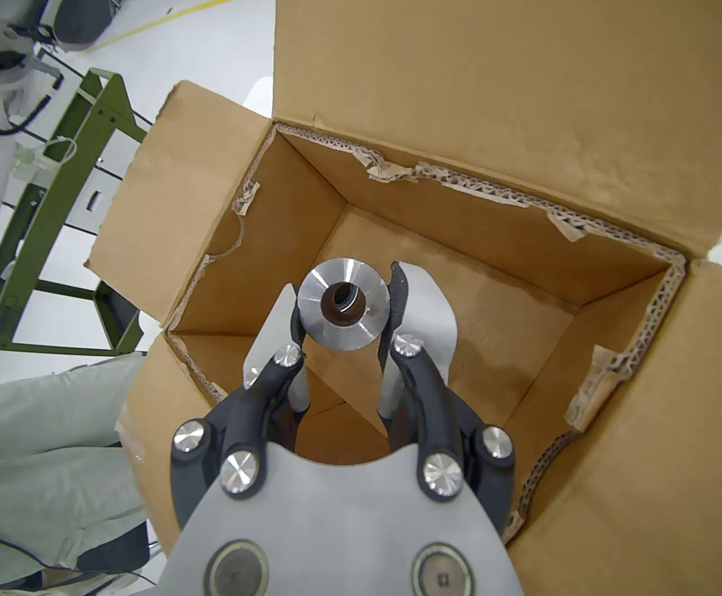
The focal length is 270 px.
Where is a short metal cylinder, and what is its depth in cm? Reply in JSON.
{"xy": [366, 316], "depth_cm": 10.1}
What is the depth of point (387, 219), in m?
0.335
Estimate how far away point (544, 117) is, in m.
0.118
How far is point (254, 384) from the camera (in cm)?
8.2
